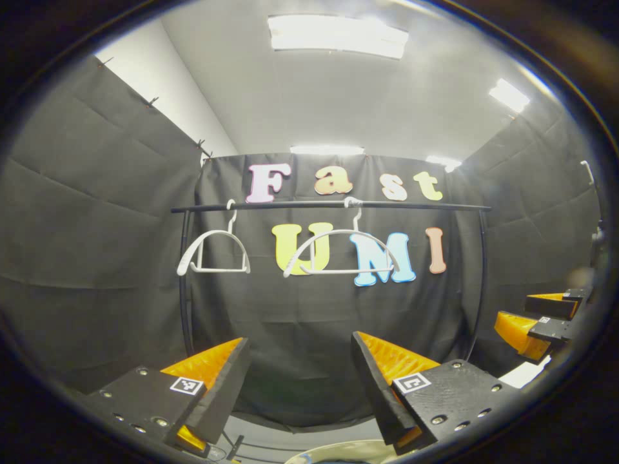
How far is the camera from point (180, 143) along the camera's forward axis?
3.519 feet

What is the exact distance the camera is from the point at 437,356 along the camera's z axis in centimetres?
71.6

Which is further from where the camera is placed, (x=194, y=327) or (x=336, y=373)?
(x=194, y=327)

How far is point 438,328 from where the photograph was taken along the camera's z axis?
2.511 feet

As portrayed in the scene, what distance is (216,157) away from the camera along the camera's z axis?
1.374m

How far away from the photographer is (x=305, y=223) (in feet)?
3.642

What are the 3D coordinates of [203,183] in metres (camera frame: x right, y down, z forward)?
(-0.716, -0.377, 1.236)

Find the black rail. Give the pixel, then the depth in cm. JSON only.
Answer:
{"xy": [333, 204], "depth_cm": 50.8}

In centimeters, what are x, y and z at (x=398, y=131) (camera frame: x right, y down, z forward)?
(117.8, -146.8, 218.5)

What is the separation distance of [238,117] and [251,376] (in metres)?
3.017

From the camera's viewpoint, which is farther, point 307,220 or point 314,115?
point 314,115

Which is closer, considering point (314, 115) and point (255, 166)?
point (255, 166)

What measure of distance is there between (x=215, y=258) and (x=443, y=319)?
126.5cm

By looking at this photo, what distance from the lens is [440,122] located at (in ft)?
5.719

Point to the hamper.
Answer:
(333, 450)

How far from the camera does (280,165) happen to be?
52.38 inches

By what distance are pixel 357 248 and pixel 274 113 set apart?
7.392 feet

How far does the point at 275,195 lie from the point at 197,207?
2.515 feet

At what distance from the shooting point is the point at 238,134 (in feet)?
8.551
